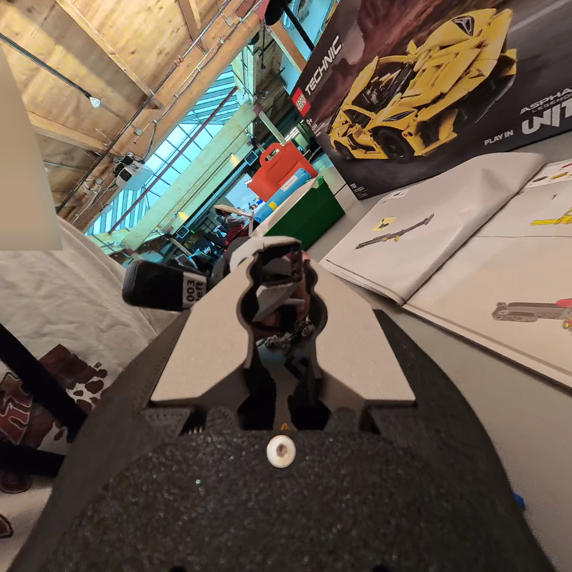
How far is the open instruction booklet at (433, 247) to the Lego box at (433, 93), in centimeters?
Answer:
~20.9 centimeters
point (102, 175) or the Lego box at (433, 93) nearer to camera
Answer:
The Lego box at (433, 93), by the look of it.
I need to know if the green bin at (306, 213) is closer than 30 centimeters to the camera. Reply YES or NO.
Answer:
NO.
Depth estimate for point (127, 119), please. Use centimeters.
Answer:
It's 433.0 centimeters away.
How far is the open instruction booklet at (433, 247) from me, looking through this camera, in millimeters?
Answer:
244 millimeters from the camera.
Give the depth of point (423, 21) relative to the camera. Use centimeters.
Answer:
That's 25.5 centimeters.
